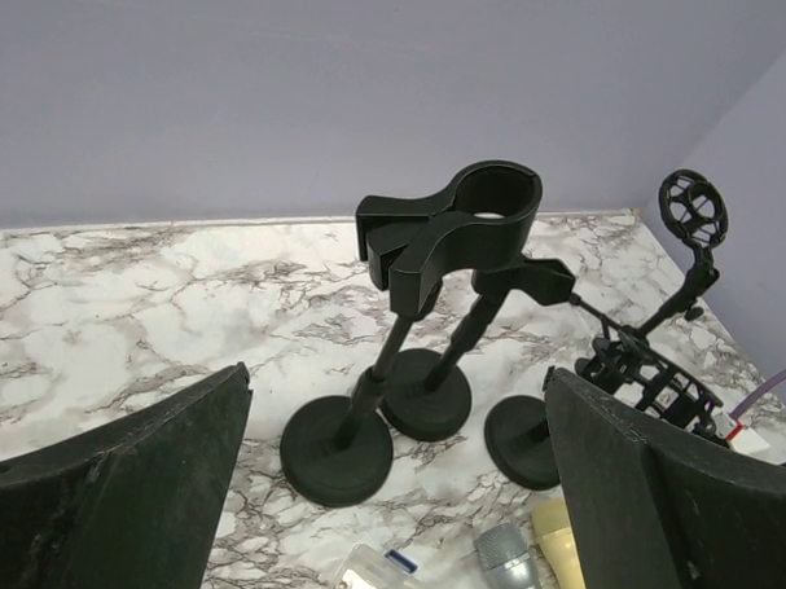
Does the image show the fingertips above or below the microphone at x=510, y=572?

above

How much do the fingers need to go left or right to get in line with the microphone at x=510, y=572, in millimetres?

right: 88

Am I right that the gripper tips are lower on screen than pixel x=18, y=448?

no

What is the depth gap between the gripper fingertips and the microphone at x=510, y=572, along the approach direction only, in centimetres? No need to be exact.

3

